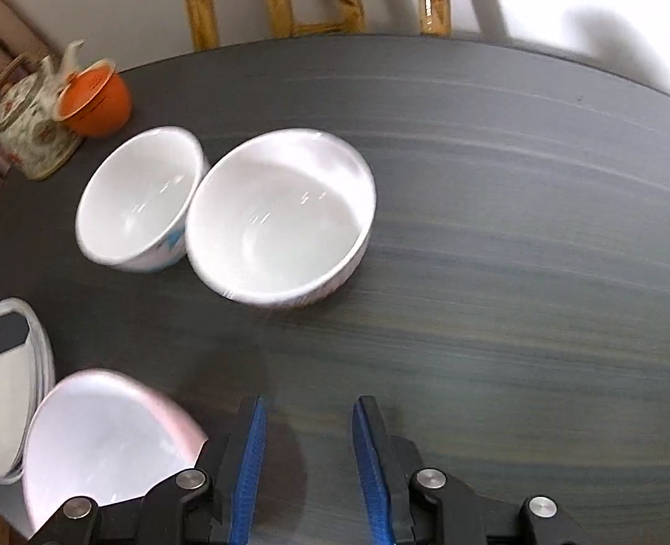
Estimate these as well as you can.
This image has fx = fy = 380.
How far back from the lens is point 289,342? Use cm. Looks like 25.1 centimeters.
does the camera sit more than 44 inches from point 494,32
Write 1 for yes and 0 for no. 0
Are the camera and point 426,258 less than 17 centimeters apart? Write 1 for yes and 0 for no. 0
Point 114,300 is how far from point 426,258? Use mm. Approximately 255 millimeters.
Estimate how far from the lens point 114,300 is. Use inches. Approximately 11.3 inches.
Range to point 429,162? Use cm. Close to 28.3 centimeters.
